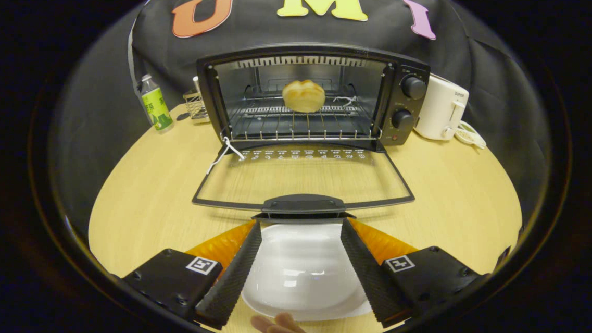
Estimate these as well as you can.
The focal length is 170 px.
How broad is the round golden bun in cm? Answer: about 6.2 cm
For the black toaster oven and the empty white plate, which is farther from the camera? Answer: the black toaster oven
